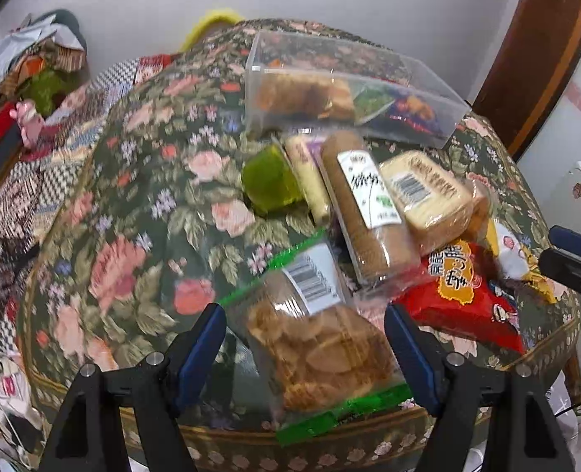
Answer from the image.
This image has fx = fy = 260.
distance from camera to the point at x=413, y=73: 0.316 meters
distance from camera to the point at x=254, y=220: 0.193 meters
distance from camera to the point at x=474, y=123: 0.321 meters
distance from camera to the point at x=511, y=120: 1.276 meters
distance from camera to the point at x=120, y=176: 0.237 meters
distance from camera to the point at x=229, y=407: 0.120 meters
